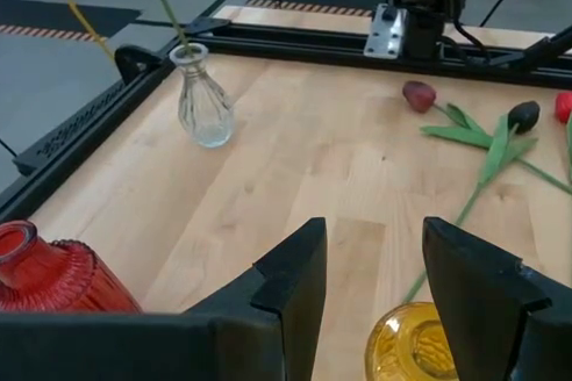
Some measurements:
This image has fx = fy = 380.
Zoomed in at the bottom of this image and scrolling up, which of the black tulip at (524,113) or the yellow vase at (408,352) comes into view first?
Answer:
the yellow vase
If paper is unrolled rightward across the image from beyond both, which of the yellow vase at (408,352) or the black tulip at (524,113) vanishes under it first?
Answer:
the yellow vase
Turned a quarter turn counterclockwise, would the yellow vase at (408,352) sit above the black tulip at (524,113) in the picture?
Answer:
no
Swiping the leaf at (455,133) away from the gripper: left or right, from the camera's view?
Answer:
right
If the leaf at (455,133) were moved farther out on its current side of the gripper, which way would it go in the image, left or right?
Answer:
right
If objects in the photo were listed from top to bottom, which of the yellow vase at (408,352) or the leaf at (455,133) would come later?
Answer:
the yellow vase
